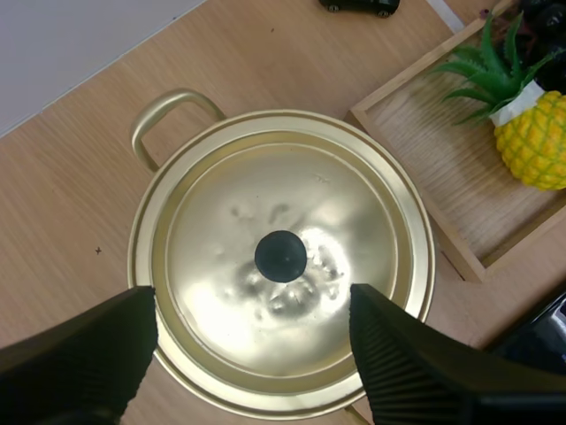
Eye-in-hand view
Query: How much farther into the scene does point (197, 65) lie than the lid knob near (281, 257)?
Result: 11 centimeters
Query: Distance from the lid knob near (281, 257) to point (197, 65)?
Result: 19 centimeters
Query: What distance is point (260, 71) from the camera at?
Result: 28 centimeters
Query: What's the camera depth reading for point (492, 310)?
Result: 27 centimeters
Query: Roughly how much farther back than point (345, 357) is point (132, 153)?
Result: 8 centimeters
Query: Does point (529, 53) fall at a range of less than 10 centimeters from the camera?
Result: No
Query: Point (12, 223) closer than 50 centimeters to the lens?
Result: Yes
